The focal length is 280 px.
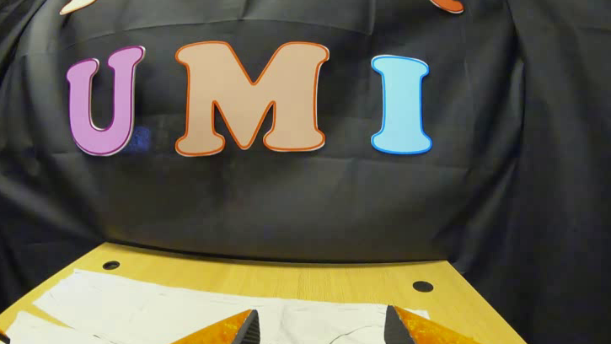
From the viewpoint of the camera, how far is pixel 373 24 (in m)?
0.611

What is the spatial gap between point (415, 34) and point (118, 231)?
105.9cm

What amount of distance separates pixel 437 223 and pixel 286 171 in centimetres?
44.4

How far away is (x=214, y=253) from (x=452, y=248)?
2.273ft

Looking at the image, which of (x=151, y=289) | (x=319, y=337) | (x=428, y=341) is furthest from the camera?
(x=151, y=289)

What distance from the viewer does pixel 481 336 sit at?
0.338 meters

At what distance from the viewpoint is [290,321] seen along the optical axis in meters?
0.440

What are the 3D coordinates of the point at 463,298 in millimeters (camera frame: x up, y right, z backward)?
(-323, 366, -485)

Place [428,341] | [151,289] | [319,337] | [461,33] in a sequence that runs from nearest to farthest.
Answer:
1. [428,341]
2. [319,337]
3. [151,289]
4. [461,33]

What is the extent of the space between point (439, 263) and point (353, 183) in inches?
14.92

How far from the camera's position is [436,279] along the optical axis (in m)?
0.585

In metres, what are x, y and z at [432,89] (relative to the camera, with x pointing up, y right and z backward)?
(0.259, 0.336, -0.641)

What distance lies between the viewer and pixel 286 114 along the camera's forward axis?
24.18 inches

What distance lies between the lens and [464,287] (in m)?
0.528

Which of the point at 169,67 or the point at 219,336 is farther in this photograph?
the point at 169,67

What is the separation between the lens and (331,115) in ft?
2.050

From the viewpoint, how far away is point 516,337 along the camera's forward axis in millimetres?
306

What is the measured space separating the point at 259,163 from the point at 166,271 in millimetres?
407

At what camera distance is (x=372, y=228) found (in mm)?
662

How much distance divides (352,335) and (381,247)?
31.7 centimetres

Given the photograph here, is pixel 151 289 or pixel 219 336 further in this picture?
pixel 151 289

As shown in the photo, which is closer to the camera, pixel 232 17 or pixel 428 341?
pixel 428 341

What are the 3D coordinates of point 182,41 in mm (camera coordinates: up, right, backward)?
(383, -313, -563)
